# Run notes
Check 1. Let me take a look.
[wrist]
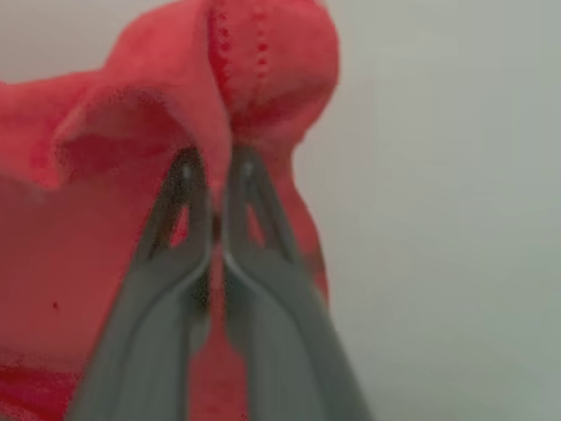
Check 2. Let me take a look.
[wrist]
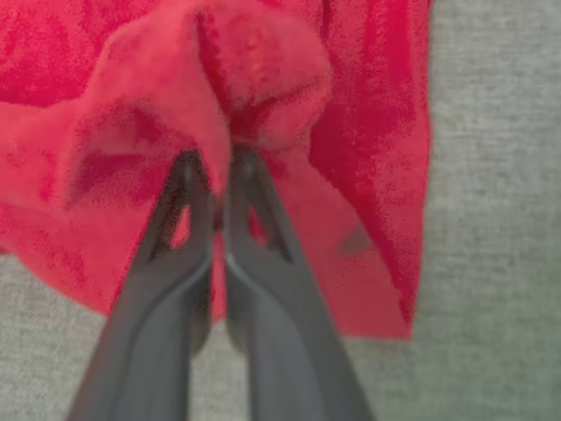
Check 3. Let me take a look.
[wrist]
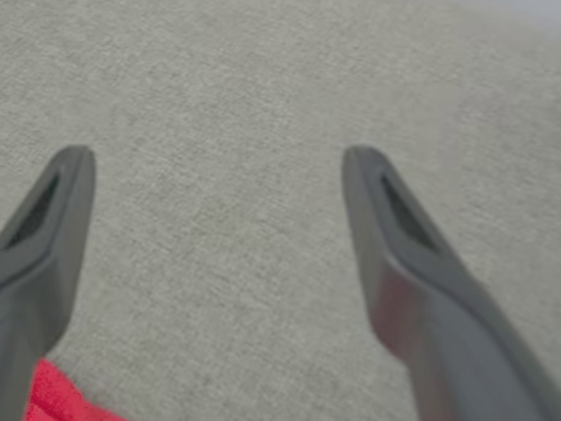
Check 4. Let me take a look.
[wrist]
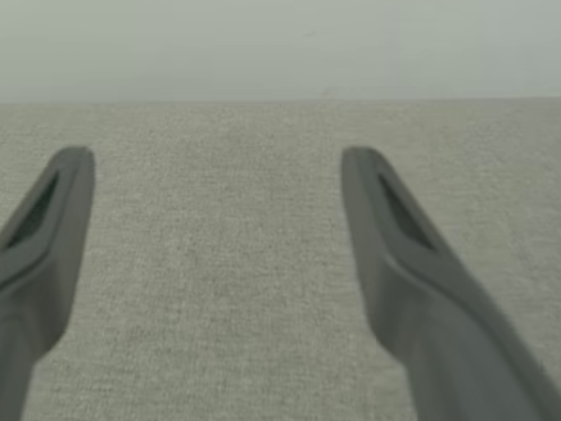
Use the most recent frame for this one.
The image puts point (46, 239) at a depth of 8.3 cm.
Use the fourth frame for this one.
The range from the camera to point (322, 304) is 28.3 cm.
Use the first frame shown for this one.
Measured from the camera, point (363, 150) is 29.3 cm away.
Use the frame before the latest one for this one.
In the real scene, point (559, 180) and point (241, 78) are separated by 16.0 cm, point to point.
